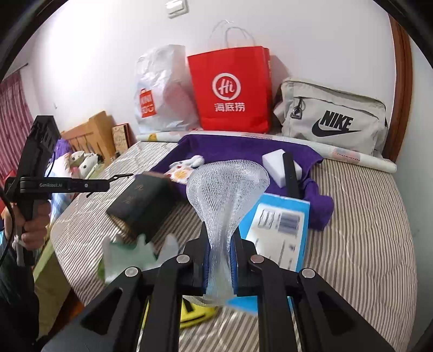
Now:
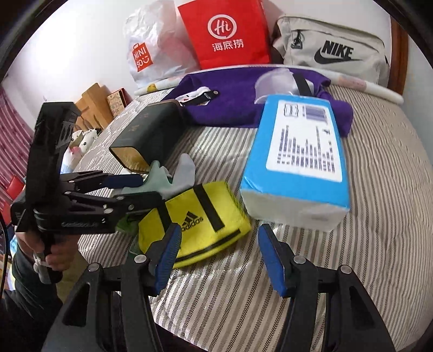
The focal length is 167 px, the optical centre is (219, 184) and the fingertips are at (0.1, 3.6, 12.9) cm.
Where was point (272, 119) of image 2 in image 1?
[247, 229]
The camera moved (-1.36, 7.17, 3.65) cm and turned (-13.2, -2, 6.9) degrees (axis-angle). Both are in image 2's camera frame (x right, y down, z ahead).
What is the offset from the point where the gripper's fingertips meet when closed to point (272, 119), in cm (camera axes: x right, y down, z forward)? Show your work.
Same point in image 1: (247, 229)
Lens distortion: too large to triangulate
Depth by eye ≈ 16.1 cm
Right of the camera ≈ 5.6 cm
Down from the camera ≈ -6.9 cm
Offset = (right, down, depth) − fingertips = (5.6, -6.9, 16.1) − (0.1, 3.6, 12.9) = (5.5, -10.5, 3.2) cm
Is that point where the fingertips would close? no
